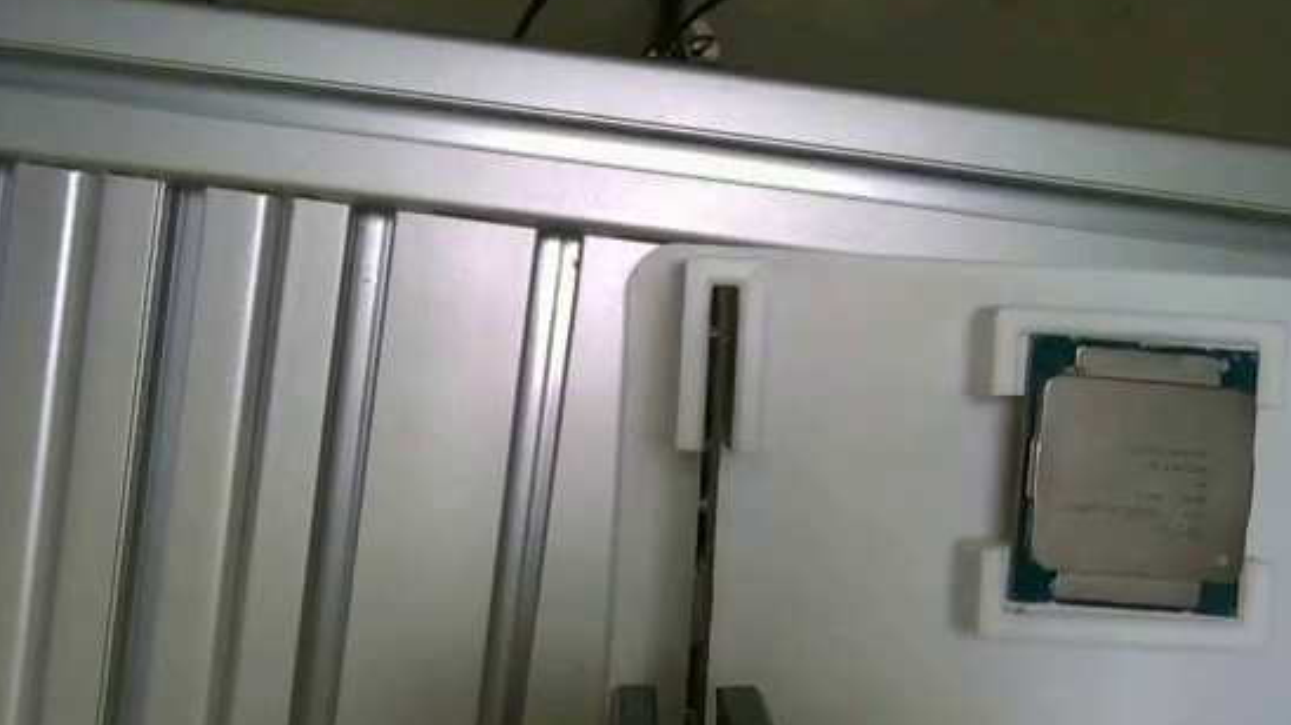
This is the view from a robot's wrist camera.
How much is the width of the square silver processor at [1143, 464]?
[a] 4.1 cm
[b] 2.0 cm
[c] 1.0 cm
[a] 4.1 cm

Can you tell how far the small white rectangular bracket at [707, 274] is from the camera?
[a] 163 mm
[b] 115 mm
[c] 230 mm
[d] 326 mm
[a] 163 mm

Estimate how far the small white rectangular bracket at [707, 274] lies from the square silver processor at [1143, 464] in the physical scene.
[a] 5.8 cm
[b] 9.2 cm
[b] 9.2 cm

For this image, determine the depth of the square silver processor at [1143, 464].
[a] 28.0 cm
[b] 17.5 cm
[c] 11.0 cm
[b] 17.5 cm

